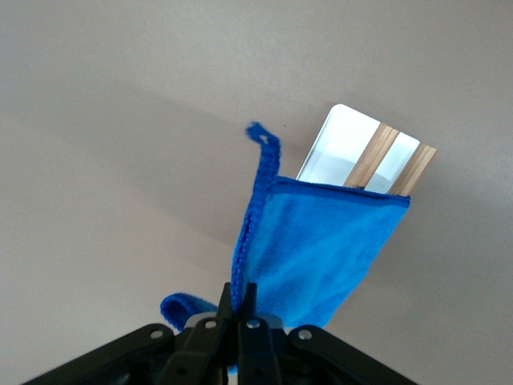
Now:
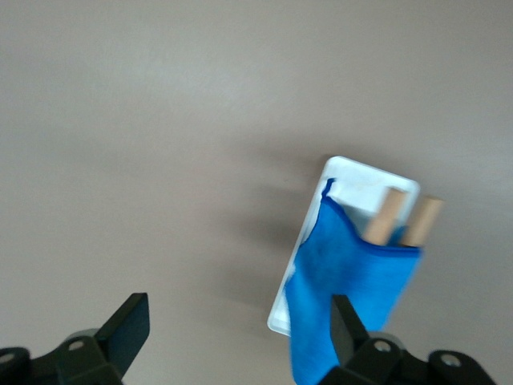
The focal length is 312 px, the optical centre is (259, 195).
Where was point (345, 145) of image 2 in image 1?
[350, 94]
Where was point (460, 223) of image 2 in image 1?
[460, 192]
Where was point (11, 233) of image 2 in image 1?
[13, 150]
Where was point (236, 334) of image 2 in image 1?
[218, 276]
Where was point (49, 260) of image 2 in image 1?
[47, 180]
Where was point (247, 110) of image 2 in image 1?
[253, 45]
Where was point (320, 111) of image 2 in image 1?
[329, 54]
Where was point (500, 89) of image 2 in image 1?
out of view
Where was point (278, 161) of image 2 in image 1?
[279, 104]
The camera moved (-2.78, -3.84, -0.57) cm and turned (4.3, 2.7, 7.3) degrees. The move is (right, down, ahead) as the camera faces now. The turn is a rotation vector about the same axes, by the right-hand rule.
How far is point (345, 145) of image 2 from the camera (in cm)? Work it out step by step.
Match in image 1: (350, 94)
Lens distortion: small
Corrected for the turn = (350, 94) rotated by (-4.3, -2.7, -7.3) degrees = (321, 111)
Parallax in y = 111 - 145 = -34 px
Pixels from centre = 111 - 195 = -84 px
Depth = (focal length * move down - pixels from centre * move ahead) / parallax = (312 * (-3.84) - (-84) * (-0.57)) / (-34) = (-1198.08 - 47.88) / (-34) = -1245.96 / (-34) = 36.6 cm
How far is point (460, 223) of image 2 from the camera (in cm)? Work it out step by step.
Match in image 1: (460, 192)
Lens distortion: small
Corrected for the turn = (460, 192) rotated by (-4.3, -2.7, -7.3) degrees = (439, 191)
Parallax in y = 191 - 223 = -32 px
Pixels from centre = 191 - 195 = -4 px
Depth = (focal length * move down - pixels from centre * move ahead) / parallax = (312 * (-3.84) - (-4) * (-0.57)) / (-32) = (-1198.08 - 2.28) / (-32) = -1200.36 / (-32) = 37.5 cm
